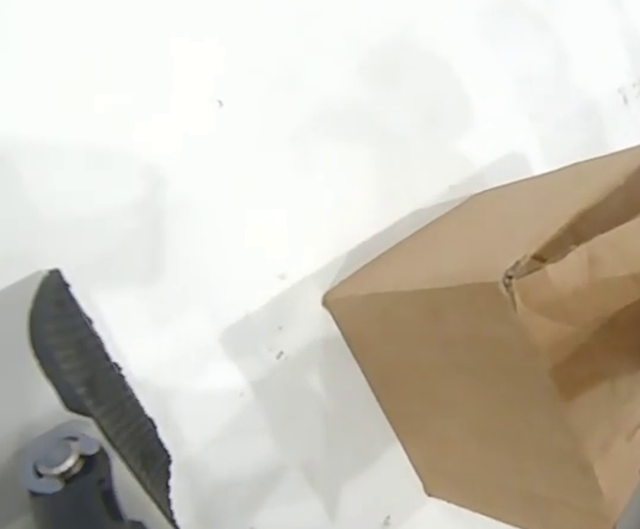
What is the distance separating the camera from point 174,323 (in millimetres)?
160

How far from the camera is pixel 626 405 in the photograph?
11.4 centimetres

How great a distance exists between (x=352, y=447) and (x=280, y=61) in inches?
4.82

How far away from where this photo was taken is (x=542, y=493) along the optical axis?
0.442 ft

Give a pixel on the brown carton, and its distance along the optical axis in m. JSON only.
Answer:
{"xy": [488, 376], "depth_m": 0.129}

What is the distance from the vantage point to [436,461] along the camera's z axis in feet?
0.568

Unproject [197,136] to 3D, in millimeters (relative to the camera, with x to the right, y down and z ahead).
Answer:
(-34, -36, 167)

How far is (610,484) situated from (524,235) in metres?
0.058

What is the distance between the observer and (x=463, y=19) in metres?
0.219

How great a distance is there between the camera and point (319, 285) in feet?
0.592

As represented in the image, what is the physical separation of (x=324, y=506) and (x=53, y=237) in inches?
4.21

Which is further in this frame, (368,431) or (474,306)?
(368,431)

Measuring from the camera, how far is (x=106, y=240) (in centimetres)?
15.4

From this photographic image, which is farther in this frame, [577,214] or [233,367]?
[233,367]

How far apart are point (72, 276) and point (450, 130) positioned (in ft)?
0.444

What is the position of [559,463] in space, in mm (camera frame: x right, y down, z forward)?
(55, 46, 123)

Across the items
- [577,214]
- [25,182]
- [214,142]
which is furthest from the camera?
[214,142]

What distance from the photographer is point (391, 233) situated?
0.639ft
